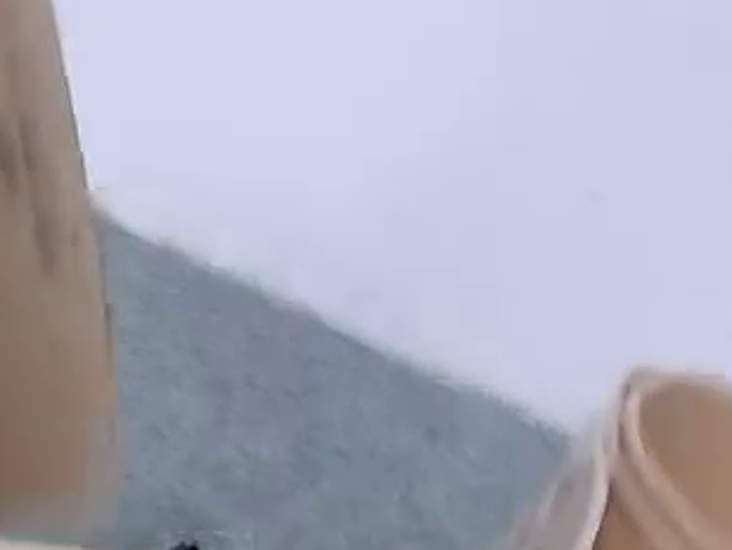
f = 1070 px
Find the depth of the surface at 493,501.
0.476 meters.
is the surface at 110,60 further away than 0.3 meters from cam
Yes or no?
Yes.
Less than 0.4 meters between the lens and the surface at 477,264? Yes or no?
No.
